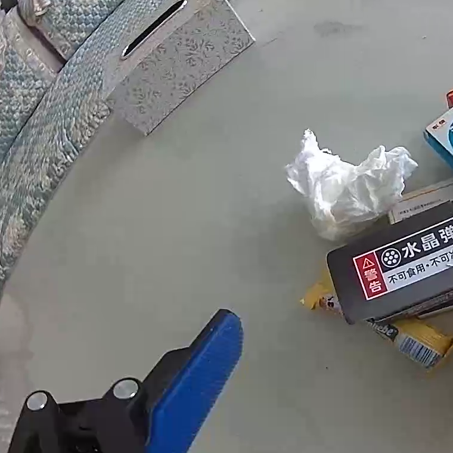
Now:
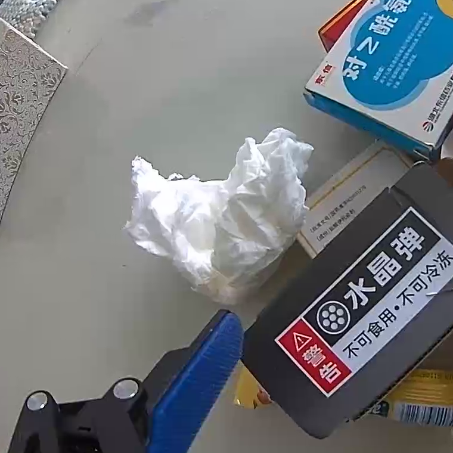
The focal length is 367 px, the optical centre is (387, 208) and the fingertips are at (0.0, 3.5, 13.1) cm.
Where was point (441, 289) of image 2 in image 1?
out of view
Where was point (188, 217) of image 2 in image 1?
[327, 177]
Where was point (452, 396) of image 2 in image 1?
[438, 345]
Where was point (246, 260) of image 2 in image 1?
[354, 212]
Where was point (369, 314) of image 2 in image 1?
[411, 263]
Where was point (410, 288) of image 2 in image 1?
[439, 258]
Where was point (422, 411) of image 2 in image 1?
[416, 346]
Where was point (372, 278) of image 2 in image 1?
[421, 244]
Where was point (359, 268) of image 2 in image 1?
[416, 237]
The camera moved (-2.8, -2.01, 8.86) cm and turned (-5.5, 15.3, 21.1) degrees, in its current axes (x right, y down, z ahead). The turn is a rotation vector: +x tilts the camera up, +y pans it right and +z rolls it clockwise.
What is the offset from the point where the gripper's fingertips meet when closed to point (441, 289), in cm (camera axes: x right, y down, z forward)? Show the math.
Same point in image 1: out of view, so can't triangulate
Depth by eye: about 11.8 cm
Right of the camera = (x - centre x) * depth / focal length = (441 - 387) * 11.8 / 367 = 1.7 cm
Down from the camera = (y - centre y) * depth / focal length = (289 - 208) * 11.8 / 367 = 2.6 cm
Offset = (right, down, depth) - fingertips = (1.7, 2.6, 11.8) - (0.0, 3.5, 13.1) = (1.7, -0.9, -1.3) cm
If I closed now, would that point be between the fingertips? maybe
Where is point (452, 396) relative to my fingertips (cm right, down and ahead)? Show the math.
Same point in image 1: (438, 345)
Lens distortion: too large to triangulate
Depth by eye: about 13.4 cm
Right of the camera: about 2.6 cm
Down from the camera: about 7.7 cm
Offset = (right, down, depth) - fingertips = (2.6, 7.7, 13.4) - (0.0, 3.5, 13.1) = (2.6, 4.2, 0.3) cm
If I closed now, would that point be between the fingertips? no
